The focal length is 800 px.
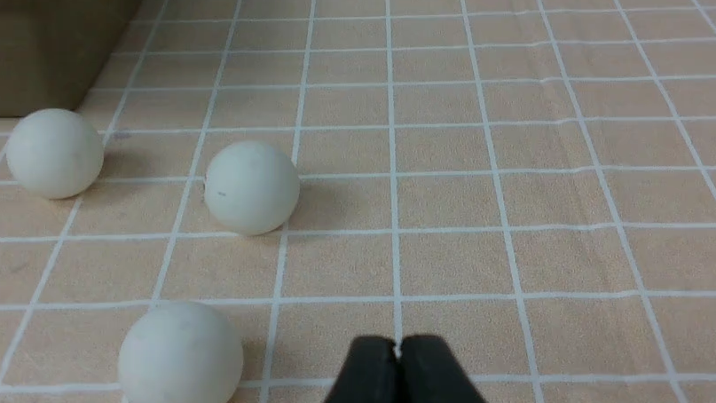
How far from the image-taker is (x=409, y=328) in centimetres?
30.6

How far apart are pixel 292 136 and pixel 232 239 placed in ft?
0.257

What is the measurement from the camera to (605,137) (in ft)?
1.291

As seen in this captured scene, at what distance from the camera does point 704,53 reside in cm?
44.9

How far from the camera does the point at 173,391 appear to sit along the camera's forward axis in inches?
9.96

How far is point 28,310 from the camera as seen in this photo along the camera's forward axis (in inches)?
12.65

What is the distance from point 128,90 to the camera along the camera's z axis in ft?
1.456

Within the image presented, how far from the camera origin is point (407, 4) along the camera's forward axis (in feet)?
1.660

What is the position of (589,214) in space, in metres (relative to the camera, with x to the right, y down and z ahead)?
(0.101, 0.006, 0.351)

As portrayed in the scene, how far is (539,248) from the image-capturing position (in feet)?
1.104

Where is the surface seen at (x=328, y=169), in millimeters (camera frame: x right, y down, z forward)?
(-14, -15, 384)

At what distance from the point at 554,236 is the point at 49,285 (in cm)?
21.1

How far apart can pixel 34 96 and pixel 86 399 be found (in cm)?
18.4

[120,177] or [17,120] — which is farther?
[17,120]

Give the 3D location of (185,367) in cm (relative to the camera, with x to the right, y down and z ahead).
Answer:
(-5.4, 5.2, 25.3)

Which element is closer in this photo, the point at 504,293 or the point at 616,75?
the point at 504,293

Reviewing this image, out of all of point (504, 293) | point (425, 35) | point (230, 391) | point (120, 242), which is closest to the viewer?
point (230, 391)

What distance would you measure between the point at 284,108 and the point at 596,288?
0.622 feet

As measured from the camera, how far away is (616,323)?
0.996 feet

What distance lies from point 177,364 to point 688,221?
0.223 metres

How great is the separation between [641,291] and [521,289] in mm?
46

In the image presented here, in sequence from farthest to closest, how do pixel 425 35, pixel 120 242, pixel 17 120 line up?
1. pixel 425 35
2. pixel 17 120
3. pixel 120 242

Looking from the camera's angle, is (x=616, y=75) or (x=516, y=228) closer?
(x=516, y=228)
